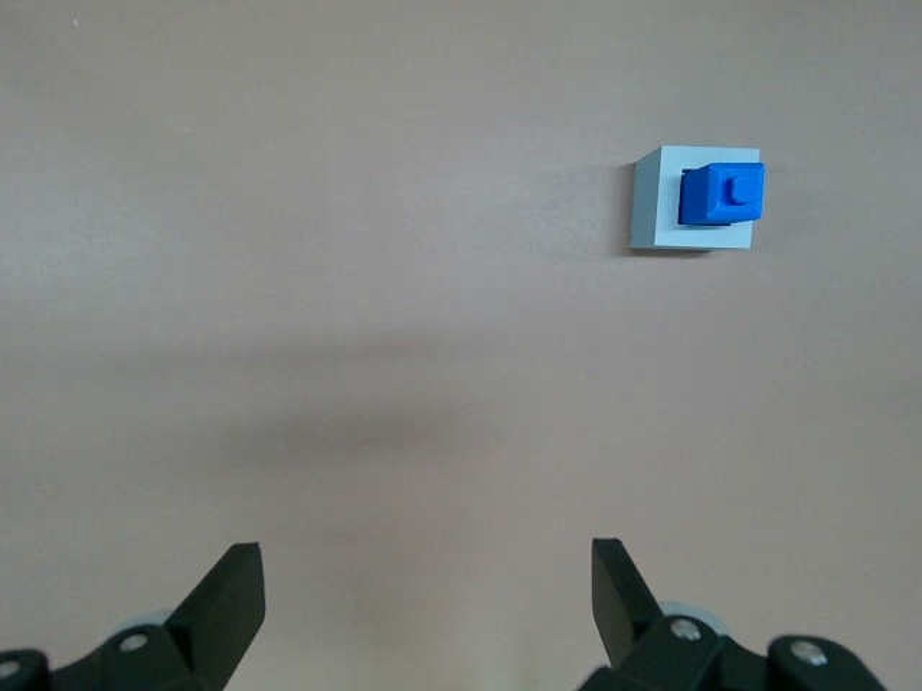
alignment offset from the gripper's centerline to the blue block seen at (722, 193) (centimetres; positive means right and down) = [22.0, -14.0]
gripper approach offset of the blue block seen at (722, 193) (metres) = 0.326
